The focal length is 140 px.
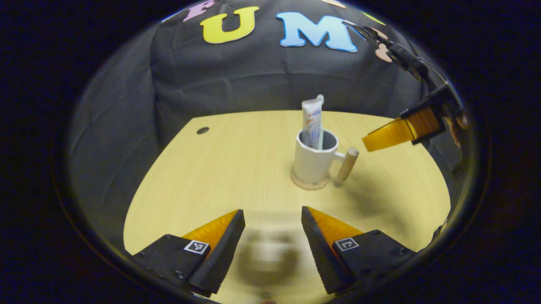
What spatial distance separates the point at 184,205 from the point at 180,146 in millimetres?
303

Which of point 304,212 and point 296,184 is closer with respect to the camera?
point 304,212

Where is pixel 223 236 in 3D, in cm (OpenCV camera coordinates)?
(-3.9, 7.7, 8.9)

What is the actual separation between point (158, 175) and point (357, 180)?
619mm

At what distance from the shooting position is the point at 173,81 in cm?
58.4

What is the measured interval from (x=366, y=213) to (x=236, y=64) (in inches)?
33.50

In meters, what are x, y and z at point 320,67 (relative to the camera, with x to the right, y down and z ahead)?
(0.249, -0.494, 0.500)

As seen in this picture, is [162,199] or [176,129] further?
[176,129]

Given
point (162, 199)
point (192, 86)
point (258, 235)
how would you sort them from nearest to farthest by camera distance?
point (258, 235) → point (162, 199) → point (192, 86)

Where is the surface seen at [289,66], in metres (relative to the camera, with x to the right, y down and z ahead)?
(0.098, -0.496, 0.526)

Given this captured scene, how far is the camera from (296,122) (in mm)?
512

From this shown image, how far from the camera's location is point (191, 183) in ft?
1.06

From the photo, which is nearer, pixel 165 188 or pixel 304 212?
pixel 304 212

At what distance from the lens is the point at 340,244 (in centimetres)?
6.3

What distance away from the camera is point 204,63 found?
521mm

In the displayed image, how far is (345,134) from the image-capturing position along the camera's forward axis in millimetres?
441

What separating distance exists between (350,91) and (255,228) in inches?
30.58

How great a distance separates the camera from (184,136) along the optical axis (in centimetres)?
52.0

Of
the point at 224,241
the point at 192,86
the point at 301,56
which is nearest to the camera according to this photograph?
the point at 224,241

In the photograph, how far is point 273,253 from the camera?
0.611ft

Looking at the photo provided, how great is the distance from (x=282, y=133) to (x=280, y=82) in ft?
1.15

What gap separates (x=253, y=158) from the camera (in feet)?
1.25

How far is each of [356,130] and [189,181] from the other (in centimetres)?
62.2
